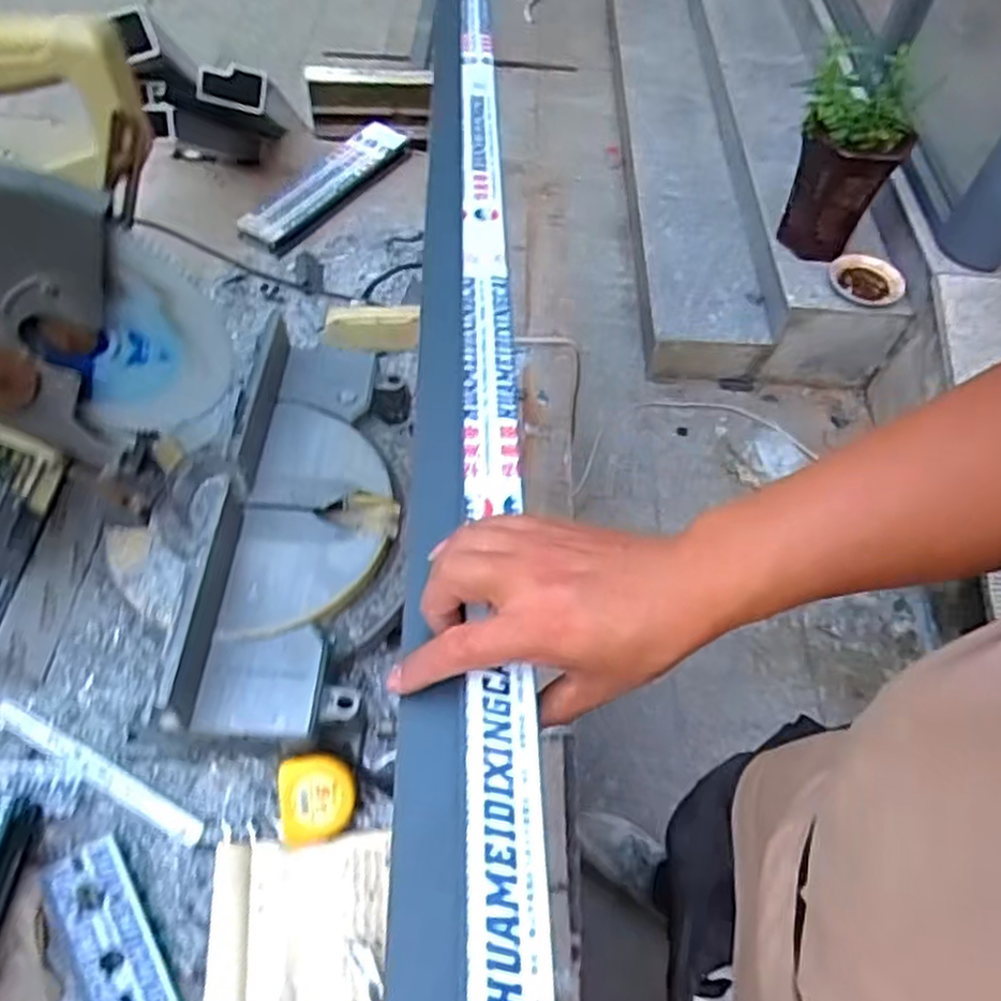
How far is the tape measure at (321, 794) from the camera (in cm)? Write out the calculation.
Edges: (316, 753), (316, 844)
Physical span ≈ 8.2 cm
Span in the image = 844 - 753 = 91 px
Focal length ≈ 760 px
Depth = focal length · physical span / span in the image = 760 · 8.2 / 91 = 68.5 cm
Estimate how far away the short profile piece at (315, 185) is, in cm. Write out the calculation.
Edges: (253, 241), (401, 132)
Physical span ≈ 29.4 cm
Span in the image = √((401 - 253)² + (241 - 132)²) = 184 px
Depth = focal length · physical span / span in the image = 760 · 29.4 / 184 = 121.4 cm
